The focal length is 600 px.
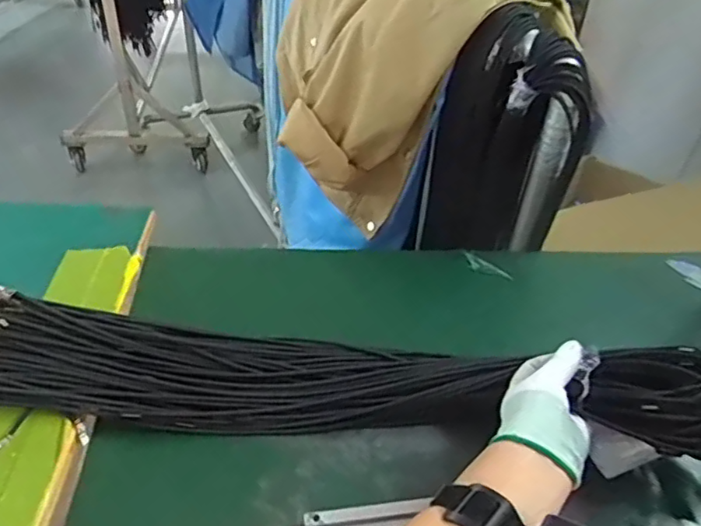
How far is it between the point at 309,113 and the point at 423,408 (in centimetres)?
42.4

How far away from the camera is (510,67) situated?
0.647m

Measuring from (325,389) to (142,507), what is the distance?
0.187 m

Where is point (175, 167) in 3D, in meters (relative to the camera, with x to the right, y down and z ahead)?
(-0.607, -0.330, 2.058)

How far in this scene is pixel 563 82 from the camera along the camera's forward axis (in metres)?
0.640

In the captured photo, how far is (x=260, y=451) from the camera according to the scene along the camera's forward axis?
0.536 metres

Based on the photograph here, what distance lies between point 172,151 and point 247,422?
1.650m

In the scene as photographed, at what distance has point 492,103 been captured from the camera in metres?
0.680

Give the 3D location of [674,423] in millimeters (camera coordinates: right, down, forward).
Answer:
(256, 127, 477)

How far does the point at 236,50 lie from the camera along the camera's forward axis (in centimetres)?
131.3

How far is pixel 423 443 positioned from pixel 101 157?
5.957ft

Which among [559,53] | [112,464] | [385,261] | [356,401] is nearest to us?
[112,464]

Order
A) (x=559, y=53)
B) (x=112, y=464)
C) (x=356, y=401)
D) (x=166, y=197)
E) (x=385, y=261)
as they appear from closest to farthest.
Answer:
1. (x=112, y=464)
2. (x=356, y=401)
3. (x=559, y=53)
4. (x=385, y=261)
5. (x=166, y=197)

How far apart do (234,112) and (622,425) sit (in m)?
1.905

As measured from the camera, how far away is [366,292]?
0.764 meters

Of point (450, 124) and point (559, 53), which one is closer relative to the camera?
point (559, 53)

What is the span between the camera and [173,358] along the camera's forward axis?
57.0cm

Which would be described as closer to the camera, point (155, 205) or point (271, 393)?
point (271, 393)

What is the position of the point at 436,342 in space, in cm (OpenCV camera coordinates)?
(11.0, 10.2, 76.4)

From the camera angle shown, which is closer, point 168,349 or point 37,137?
point 168,349

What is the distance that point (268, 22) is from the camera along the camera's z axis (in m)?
1.189

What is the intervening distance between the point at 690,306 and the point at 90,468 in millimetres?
646

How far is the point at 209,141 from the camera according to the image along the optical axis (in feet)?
6.463
